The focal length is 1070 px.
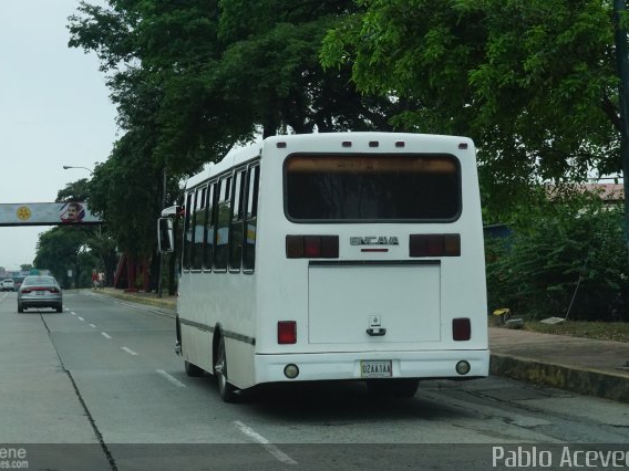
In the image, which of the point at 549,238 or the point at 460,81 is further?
the point at 549,238

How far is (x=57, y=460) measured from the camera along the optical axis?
8.64 m

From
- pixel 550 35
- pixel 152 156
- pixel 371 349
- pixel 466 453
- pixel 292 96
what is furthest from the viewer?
pixel 152 156

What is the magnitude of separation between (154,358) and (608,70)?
9.60 m

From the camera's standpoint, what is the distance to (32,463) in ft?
27.8

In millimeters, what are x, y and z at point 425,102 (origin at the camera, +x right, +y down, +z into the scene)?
(1721, -2063, 16532)

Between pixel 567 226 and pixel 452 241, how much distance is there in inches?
468

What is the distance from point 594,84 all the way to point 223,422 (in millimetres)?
6001

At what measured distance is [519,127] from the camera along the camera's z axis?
15.8m

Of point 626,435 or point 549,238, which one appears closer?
point 626,435

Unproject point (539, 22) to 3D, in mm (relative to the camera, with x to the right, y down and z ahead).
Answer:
(2876, -2721, 13660)

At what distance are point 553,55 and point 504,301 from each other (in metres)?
13.6

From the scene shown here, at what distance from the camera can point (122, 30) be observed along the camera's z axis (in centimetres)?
3647

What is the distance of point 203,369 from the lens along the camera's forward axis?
14.7 meters

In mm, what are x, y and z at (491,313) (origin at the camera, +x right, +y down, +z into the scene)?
(4359, 1927, 26401)

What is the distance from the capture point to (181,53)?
29.5 metres

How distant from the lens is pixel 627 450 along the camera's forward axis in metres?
8.80

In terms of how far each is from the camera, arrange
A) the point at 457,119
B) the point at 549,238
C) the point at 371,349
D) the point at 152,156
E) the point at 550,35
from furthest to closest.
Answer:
the point at 152,156 > the point at 549,238 > the point at 457,119 > the point at 550,35 > the point at 371,349

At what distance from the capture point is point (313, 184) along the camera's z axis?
1070cm

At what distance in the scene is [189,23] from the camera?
29204 mm

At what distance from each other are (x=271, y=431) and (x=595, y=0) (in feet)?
23.1

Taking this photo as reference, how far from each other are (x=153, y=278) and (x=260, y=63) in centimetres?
4325

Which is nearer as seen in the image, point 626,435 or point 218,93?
point 626,435
